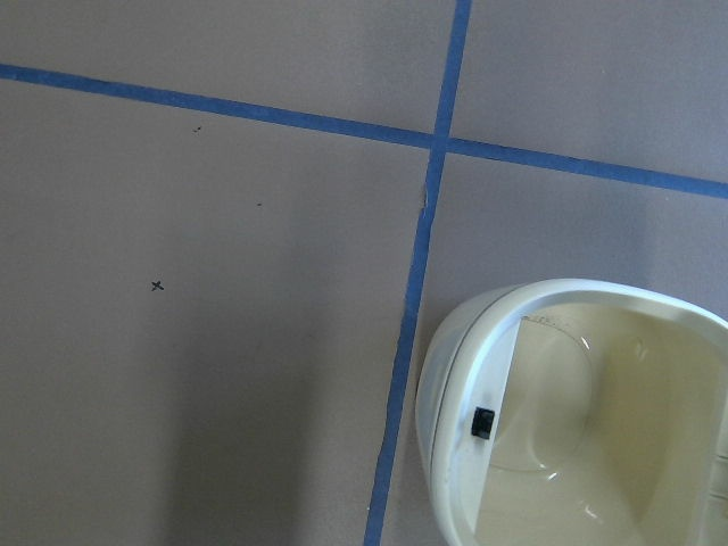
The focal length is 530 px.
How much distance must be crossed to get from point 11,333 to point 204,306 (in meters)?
0.13

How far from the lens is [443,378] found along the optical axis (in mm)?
222

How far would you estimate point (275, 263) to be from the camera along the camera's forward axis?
34.8 centimetres

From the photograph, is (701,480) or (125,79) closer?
(701,480)

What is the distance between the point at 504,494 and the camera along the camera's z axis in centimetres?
33.4

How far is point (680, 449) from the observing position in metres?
0.26

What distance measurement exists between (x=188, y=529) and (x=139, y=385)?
0.10 m

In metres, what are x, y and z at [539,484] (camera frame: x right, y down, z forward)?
(0.112, 0.137, 0.337)

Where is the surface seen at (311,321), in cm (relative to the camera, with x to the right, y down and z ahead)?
(-3.6, 3.3, 34.7)

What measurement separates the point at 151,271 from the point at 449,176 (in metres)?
0.21

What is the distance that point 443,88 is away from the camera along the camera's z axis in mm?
353

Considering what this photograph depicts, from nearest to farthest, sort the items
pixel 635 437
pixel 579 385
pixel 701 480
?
pixel 701 480
pixel 635 437
pixel 579 385

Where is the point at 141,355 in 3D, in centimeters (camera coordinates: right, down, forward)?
(-14.7, 5.5, 34.6)

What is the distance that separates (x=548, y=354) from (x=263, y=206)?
0.692ft

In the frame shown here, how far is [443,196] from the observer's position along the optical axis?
0.35 metres

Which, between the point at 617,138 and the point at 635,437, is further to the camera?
the point at 617,138

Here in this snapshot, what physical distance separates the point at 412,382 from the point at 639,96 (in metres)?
0.24

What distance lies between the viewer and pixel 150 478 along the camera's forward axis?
0.34 meters

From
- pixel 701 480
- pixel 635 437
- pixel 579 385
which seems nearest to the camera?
pixel 701 480

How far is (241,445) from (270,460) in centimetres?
2.1

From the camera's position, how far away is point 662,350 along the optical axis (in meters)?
0.27

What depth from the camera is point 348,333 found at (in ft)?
1.14

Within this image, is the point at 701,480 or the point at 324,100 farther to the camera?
the point at 324,100
